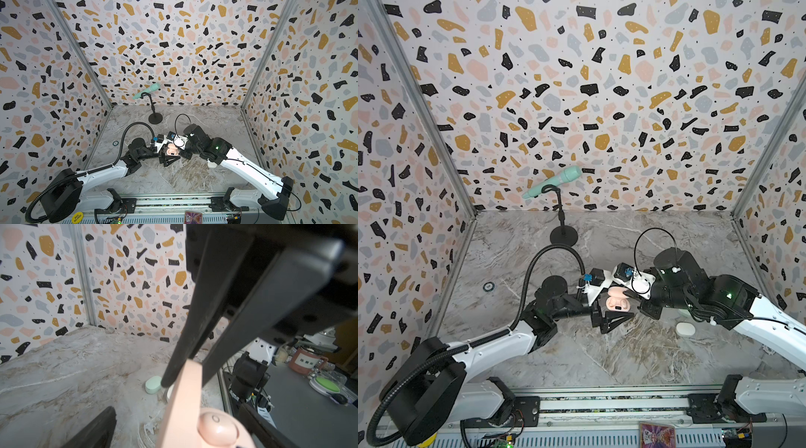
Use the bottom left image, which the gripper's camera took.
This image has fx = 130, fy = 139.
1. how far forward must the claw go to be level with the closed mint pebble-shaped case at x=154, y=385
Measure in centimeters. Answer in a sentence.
Moving straight along its axis, the tool tip reaches the level of the closed mint pebble-shaped case at x=154, y=385 after 22.8 centimetres.
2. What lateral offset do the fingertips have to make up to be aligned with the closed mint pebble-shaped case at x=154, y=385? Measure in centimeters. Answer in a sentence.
I need to move sideways to line up with the closed mint pebble-shaped case at x=154, y=385, and the move is 6.5 centimetres to the left.
